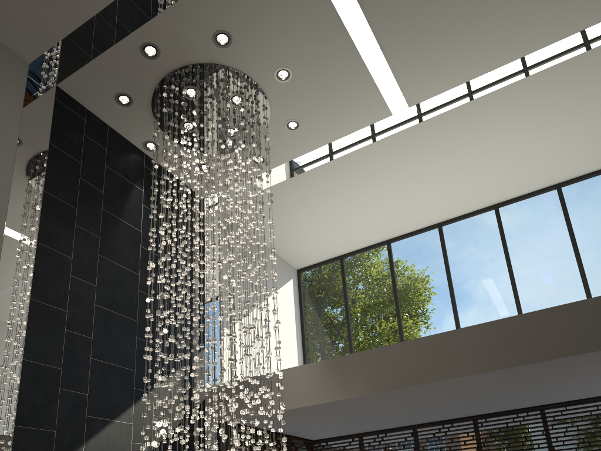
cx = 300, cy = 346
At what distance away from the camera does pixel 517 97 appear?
226 inches

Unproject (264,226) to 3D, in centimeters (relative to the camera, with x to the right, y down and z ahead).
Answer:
(-34, -115, 483)

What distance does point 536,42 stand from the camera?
509cm

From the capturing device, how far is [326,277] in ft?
29.4

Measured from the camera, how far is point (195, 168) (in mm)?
4663

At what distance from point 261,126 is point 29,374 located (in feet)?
12.2

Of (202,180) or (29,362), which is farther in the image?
(202,180)

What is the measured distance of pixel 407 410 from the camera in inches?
252

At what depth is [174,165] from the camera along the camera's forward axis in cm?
644

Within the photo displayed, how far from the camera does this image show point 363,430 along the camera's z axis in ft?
24.8

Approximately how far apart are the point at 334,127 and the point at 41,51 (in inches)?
123

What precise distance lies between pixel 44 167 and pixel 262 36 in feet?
7.95

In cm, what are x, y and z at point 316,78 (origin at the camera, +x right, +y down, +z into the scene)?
(17, -282, 532)

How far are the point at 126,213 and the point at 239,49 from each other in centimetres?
209

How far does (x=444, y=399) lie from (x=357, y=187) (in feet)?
10.6

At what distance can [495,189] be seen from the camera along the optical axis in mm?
7373

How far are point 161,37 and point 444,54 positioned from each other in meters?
2.80

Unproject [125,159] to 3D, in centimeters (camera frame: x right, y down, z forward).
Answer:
(-203, -217, 586)

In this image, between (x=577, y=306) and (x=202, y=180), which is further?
(x=202, y=180)

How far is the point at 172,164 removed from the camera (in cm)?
643

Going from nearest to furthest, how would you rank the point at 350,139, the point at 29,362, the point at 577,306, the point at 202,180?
the point at 29,362
the point at 577,306
the point at 350,139
the point at 202,180

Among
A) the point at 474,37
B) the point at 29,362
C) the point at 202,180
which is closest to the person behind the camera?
the point at 29,362

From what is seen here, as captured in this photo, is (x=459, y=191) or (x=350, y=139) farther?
(x=459, y=191)
